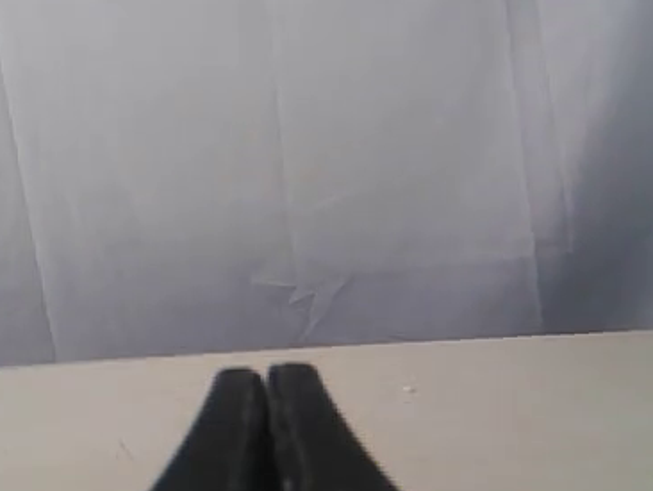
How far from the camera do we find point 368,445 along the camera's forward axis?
2.027ft

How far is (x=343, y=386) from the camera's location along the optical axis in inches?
27.65

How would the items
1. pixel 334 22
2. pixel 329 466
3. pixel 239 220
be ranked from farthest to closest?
pixel 239 220, pixel 334 22, pixel 329 466

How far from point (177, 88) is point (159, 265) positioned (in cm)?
18.0

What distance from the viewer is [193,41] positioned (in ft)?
2.616

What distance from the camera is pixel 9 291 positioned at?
0.879 metres

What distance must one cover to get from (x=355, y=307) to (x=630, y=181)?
0.287 m

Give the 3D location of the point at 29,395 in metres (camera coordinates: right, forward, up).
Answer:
(-0.239, 0.702, -0.121)

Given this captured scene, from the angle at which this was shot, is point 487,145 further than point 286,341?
No

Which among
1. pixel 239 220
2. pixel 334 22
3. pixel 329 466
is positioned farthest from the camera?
pixel 239 220

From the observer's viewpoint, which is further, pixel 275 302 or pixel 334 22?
pixel 275 302

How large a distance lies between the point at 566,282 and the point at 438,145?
189 mm

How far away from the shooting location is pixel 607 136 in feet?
2.755

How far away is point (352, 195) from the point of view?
2.797 ft

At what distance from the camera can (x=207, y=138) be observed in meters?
0.829

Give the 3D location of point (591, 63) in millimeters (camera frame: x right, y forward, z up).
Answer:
(239, 815, 166)

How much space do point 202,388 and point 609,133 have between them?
17.42 inches

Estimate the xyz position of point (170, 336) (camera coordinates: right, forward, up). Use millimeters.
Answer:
(-160, 897, -93)

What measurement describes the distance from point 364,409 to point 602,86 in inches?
15.07

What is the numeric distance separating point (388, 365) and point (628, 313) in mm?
296

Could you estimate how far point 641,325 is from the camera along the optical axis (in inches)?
35.52

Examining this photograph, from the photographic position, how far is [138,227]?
0.857 meters

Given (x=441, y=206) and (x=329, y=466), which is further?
(x=441, y=206)
